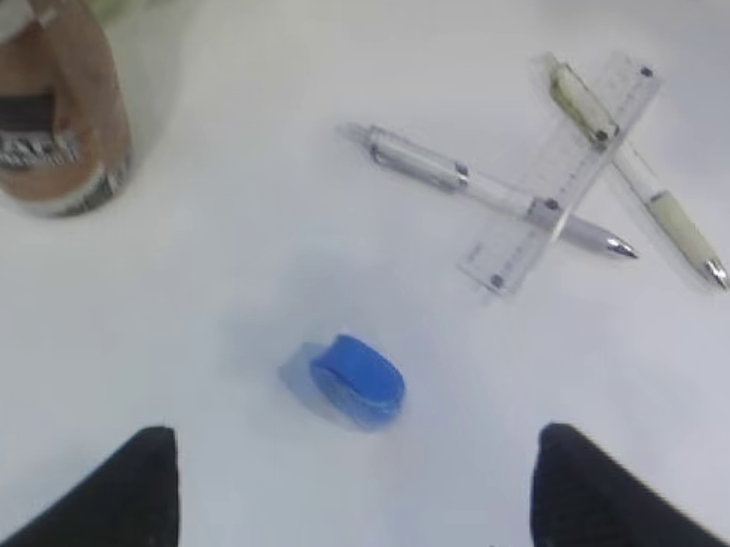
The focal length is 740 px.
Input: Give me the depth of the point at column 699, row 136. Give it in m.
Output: Around 0.390m.
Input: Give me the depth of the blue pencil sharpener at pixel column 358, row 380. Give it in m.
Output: Around 0.273m.
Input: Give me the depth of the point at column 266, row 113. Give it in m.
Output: Around 0.353m.
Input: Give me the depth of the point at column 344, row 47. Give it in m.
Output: Around 0.376m.
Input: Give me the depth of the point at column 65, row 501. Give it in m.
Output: Around 0.092m.
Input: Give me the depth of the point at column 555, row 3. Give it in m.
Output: Around 0.410m.
